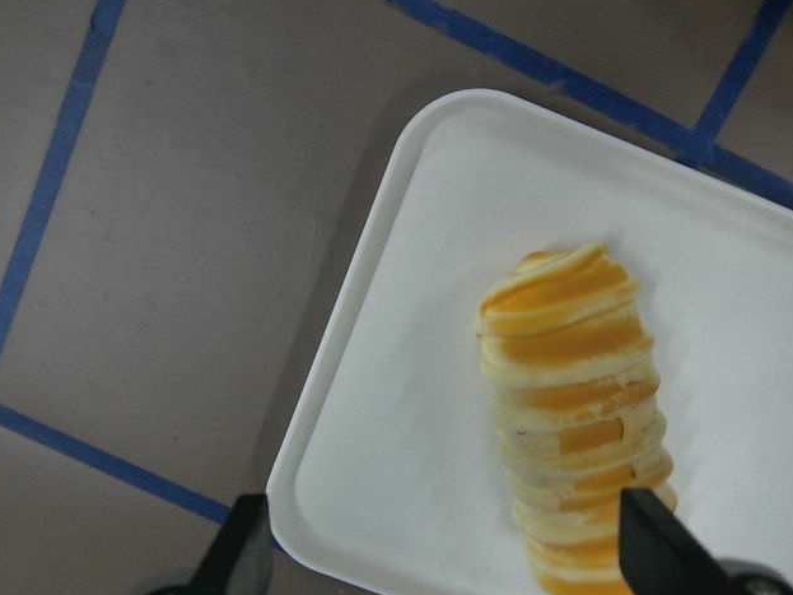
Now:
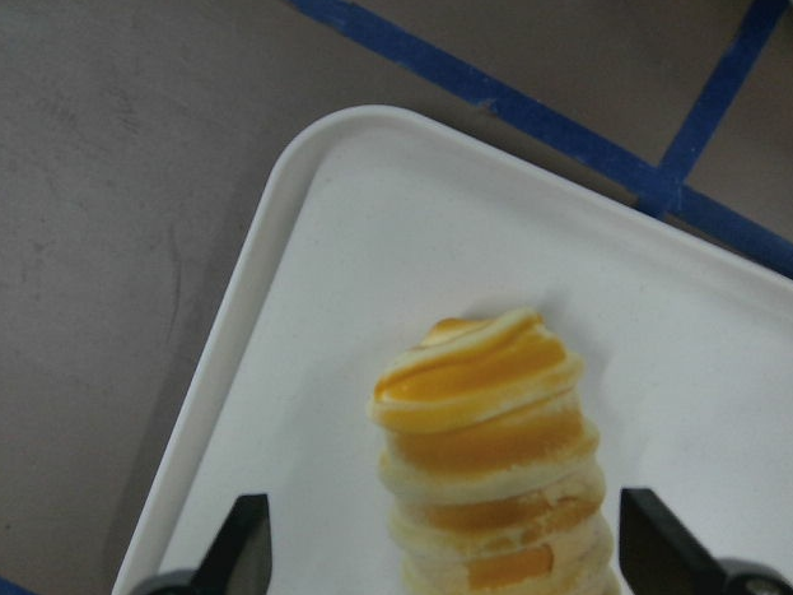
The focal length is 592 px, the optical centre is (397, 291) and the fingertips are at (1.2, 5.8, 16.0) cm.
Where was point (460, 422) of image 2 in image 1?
[553, 324]
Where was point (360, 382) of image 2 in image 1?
[460, 309]
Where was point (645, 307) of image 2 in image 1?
[686, 241]
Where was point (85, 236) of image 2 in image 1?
[241, 200]
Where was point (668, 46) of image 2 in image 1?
[700, 35]
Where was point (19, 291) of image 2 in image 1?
[190, 246]
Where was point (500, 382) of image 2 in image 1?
[582, 295]
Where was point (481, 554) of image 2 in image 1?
[571, 425]
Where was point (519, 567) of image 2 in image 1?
[599, 435]
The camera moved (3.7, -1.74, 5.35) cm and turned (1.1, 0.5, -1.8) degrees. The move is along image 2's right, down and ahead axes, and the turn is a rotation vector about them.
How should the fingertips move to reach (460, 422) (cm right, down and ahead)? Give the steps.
Match in image 1: (553, 324)
Lens distortion: small
Without the rotation = (553, 324) rotated by (-1.1, -0.5, 1.8) degrees = (546, 340)
Disparity in x = 546 − 460 = 86 px
Pixels from centre = 546 − 397 = 149 px
Depth = (focal length × move right − pixels from centre × move ahead) ÷ disparity = (592 × 3.7 − 149 × 5.35) ÷ 86 = (2190.4 − 797.15) ÷ 86 = 1393.25 ÷ 86 = 16.2 cm
Right of the camera = (x − centre x) × depth ÷ focal length = (460 − 397) × 16.2 ÷ 592 = 1.7 cm
Down from the camera = (y − centre y) × depth ÷ focal length = (422 − 291) × 16.2 ÷ 592 = 3.6 cm
Offset = (right, down, depth) − fingertips = (1.7, 3.6, 16.2) − (1.2, 5.8, 16.0) = (0.5, -2.2, 0.2) cm
Is that point where the fingertips would close? no
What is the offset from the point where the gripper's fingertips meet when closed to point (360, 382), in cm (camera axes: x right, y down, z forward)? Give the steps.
Match in image 1: (460, 309)
Lens distortion: small
Without the rotation = (460, 309) rotated by (-1.1, -0.5, 1.8) degrees = (454, 322)
Disparity in x = 454 − 360 = 94 px
Pixels from centre = 454 − 397 = 57 px
Depth = (focal length × move right − pixels from centre × move ahead) ÷ disparity = (592 × 3.7 − 57 × 5.35) ÷ 94 = (2190.4 − 304.95) ÷ 94 = 1885.45 ÷ 94 = 20.1 cm
Right of the camera = (x − centre x) × depth ÷ focal length = (360 − 397) × 20.1 ÷ 592 = -1.3 cm
Down from the camera = (y − centre y) × depth ÷ focal length = (382 − 291) × 20.1 ÷ 592 = 3.1 cm
Offset = (right, down, depth) − fingertips = (-1.3, 3.1, 20.1) − (1.2, 5.8, 16.0) = (-2.5, -2.7, 4.1) cm
Is that point where the fingertips would close? no
